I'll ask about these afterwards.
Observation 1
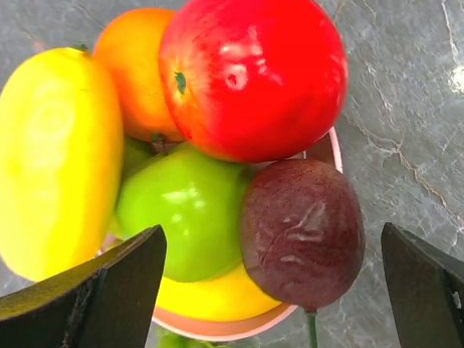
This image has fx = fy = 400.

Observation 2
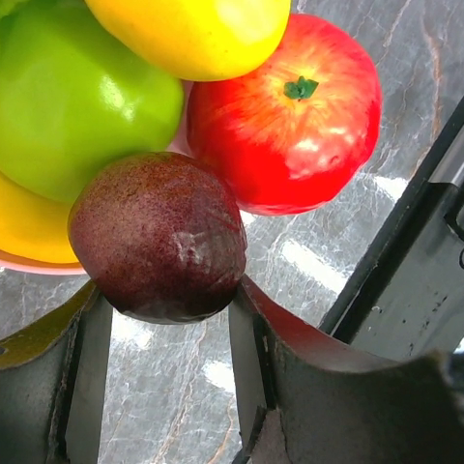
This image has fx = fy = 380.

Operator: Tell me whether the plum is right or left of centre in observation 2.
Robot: left
